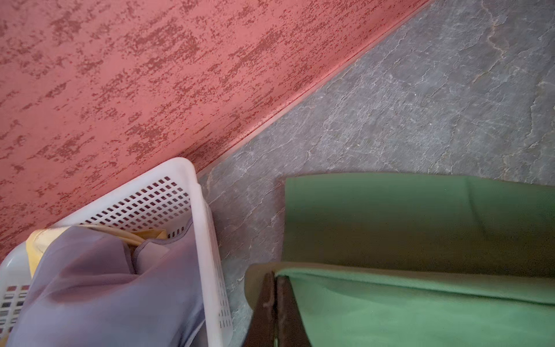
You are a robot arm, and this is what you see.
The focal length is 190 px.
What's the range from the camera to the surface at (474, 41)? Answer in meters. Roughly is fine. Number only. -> 0.35
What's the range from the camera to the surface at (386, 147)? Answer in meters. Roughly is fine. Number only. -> 0.31
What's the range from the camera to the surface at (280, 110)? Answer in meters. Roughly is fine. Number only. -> 0.42
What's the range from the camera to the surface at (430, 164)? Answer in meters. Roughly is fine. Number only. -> 0.28
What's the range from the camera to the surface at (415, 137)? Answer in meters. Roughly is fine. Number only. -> 0.31
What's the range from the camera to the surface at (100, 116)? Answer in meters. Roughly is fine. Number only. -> 0.27
